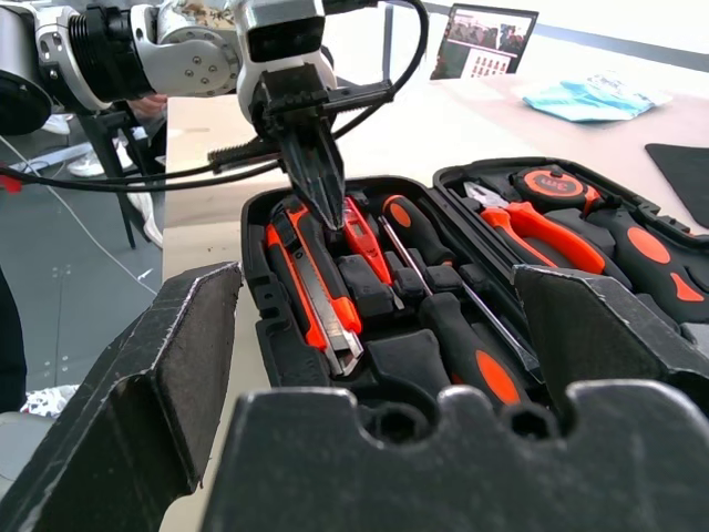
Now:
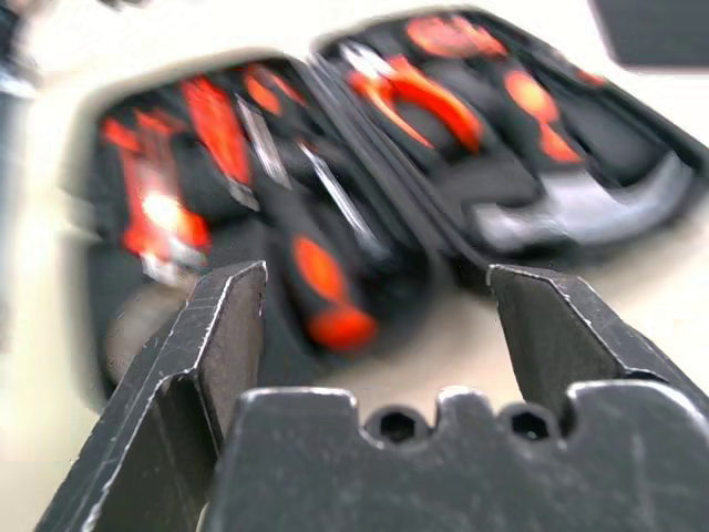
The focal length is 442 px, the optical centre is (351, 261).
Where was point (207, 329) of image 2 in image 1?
on the gripper
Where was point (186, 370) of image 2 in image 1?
on the gripper
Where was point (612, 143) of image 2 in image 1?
out of view
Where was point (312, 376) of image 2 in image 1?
hidden
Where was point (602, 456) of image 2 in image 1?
on the gripper
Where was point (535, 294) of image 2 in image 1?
on the gripper
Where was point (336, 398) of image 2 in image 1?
on the gripper
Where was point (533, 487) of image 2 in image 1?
on the gripper
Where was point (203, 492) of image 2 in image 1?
on the gripper
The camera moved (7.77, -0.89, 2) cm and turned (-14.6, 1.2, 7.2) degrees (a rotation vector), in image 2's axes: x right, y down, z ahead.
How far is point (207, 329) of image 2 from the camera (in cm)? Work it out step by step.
Same point in image 1: it moves with the camera, so can't triangulate
Depth by eye ≈ 6.5 cm
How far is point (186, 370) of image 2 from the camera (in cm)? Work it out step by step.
Same point in image 1: it moves with the camera, so can't triangulate
Depth by eye ≈ 5.8 cm
